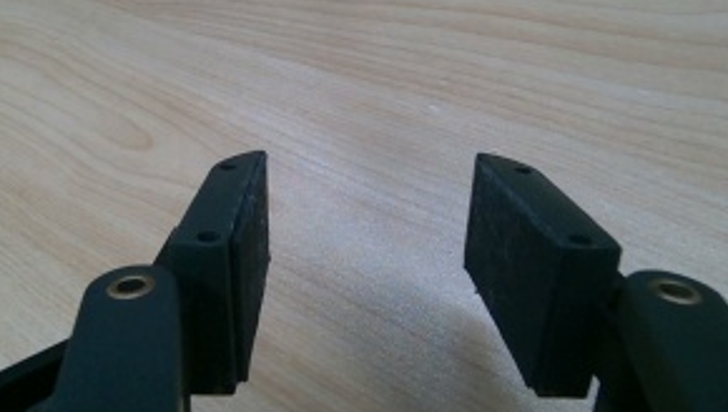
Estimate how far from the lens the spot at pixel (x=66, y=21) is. approximately 20.8cm
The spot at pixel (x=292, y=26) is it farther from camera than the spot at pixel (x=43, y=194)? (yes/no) yes
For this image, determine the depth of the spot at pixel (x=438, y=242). approximately 13.4cm
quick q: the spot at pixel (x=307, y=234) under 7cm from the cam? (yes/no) no
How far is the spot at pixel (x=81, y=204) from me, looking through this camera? approximately 15.4cm
